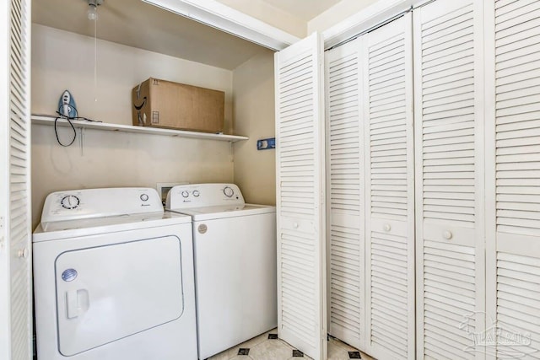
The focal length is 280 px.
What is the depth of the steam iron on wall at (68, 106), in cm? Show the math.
Opposite edges: (67, 89), (67, 117)
True span ≈ 19.8 cm
Span in the image = 117 - 89 = 28 px
Depth = focal length · true span / span in the image = 280 · 19.8 / 28 = 198.0 cm
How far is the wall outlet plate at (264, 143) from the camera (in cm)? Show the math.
Opposite edges: (256, 145), (275, 142)
True span ≈ 17.4 cm
Span in the image = √((275 - 256)² + (145 - 142)²) = 19 px
Depth = focal length · true span / span in the image = 280 · 17.4 / 19 = 256.4 cm
